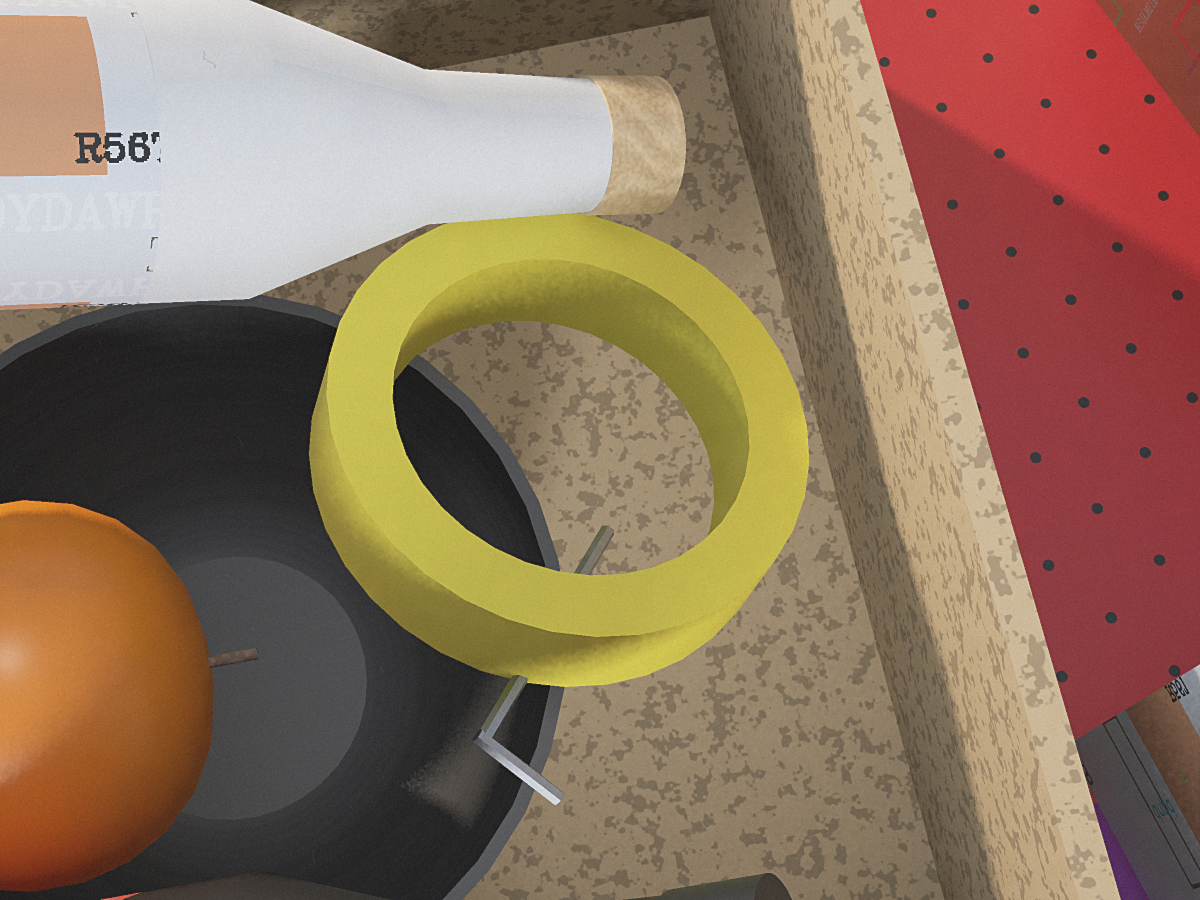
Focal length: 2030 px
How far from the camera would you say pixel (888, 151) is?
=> About 15.5 inches.
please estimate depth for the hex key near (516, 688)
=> About 16.0 inches.
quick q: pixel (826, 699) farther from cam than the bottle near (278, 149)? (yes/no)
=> Yes.
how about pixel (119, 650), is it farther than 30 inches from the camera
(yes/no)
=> No.
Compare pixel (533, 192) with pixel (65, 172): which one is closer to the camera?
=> Pixel (65, 172).
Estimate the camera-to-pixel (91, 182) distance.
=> About 14.4 inches.
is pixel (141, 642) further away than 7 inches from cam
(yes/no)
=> Yes.
